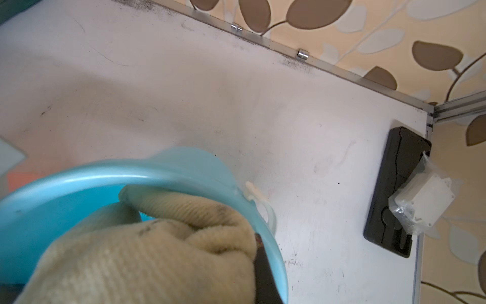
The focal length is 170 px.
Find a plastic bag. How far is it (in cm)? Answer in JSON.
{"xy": [426, 203], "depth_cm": 32.4}
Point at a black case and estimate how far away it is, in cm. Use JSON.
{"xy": [386, 212], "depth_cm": 35.2}
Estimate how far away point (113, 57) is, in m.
0.338
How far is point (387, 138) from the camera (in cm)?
40.4
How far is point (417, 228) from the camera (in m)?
0.325
